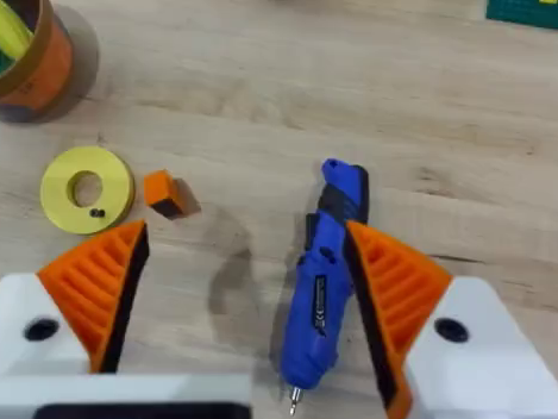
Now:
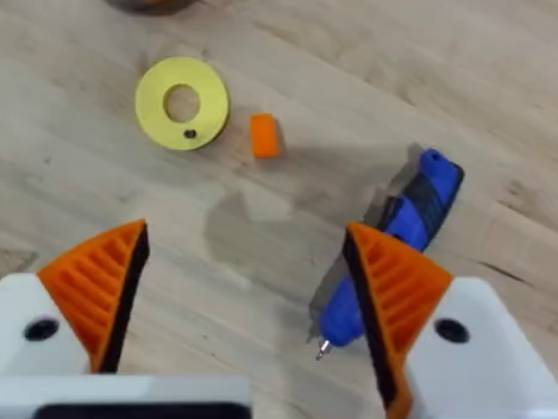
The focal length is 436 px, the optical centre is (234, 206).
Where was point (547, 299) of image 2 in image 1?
[508, 272]
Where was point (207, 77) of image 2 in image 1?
[105, 159]
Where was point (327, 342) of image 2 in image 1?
[296, 388]
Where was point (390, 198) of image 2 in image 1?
[307, 216]
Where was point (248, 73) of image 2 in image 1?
[142, 145]
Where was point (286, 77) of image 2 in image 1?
[178, 139]
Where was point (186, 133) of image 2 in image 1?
[93, 213]
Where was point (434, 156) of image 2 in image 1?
[332, 163]
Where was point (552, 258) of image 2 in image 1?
[493, 230]
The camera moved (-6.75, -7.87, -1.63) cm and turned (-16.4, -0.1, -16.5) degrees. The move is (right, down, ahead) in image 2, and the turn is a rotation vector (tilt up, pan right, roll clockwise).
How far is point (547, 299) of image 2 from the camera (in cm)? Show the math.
In image 1: (508, 272)
Lens distortion: small
With the camera's turn undone = (508, 272) rotated by (16.4, 0.1, 16.5) degrees = (490, 222)
Shift in y = 222 - 299 = -77 px
Pixels from centre = 222 - 206 = 16 px
Depth = (focal length × move down - pixels from centre × move ahead) / shift = (436 × (-7.87) - 16 × (-1.63)) / (-77) = (-3431.32 - (-26.08)) / (-77) = -3405.24 / (-77) = 44.2 cm
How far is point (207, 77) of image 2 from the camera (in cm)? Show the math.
In image 1: (105, 159)
Lens distortion: small
With the camera's turn undone = (105, 159) rotated by (16.4, 0.1, 16.5) degrees = (134, -13)
Shift in y = -13 - 77 = -90 px
Pixels from centre = -13 - 206 = -219 px
Depth = (focal length × move down - pixels from centre × move ahead) / shift = (436 × (-7.87) - (-219) × (-1.63)) / (-90) = (-3431.32 - 356.97) / (-90) = -3788.29 / (-90) = 42.1 cm
